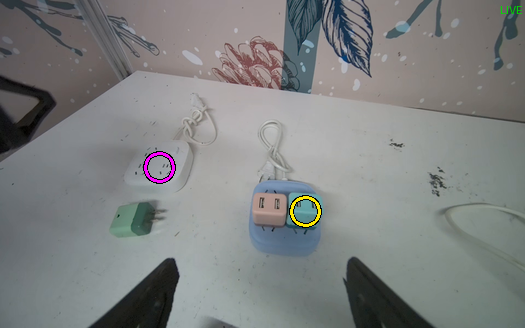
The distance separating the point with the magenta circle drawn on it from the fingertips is 11.2 inches.
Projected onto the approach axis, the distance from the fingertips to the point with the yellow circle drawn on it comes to 4.0 inches.
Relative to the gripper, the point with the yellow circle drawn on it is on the right.
